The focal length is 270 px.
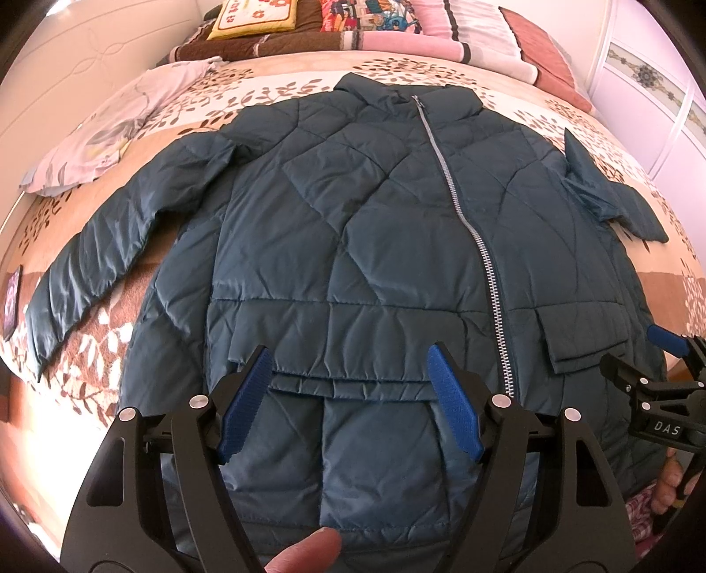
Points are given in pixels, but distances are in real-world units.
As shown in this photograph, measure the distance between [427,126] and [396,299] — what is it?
0.29 metres

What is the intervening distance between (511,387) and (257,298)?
0.596 ft

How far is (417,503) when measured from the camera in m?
0.12

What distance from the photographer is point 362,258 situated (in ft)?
0.62

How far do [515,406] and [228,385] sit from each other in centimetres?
9.2

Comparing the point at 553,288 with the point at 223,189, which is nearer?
the point at 553,288

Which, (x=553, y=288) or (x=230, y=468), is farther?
(x=553, y=288)

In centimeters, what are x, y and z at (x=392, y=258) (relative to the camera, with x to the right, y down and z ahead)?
(3.2, -1.9, 18.9)

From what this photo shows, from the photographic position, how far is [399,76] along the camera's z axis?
19.21 inches

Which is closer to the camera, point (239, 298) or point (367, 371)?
point (367, 371)

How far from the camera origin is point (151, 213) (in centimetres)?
18.7

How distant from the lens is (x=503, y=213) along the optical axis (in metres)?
0.24

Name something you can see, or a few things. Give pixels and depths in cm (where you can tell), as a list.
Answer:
- pillows (446, 22)
- flap pocket (344, 344): 16.0 cm
- floral bedspread (264, 92): 42.6 cm

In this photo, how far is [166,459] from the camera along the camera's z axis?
11.7 centimetres

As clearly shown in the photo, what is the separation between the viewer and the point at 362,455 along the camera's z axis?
0.446 feet

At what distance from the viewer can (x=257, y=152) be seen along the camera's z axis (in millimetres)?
258

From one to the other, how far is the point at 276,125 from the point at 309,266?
0.722 feet

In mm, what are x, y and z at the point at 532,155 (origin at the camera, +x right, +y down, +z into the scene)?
(281, -196, 305)
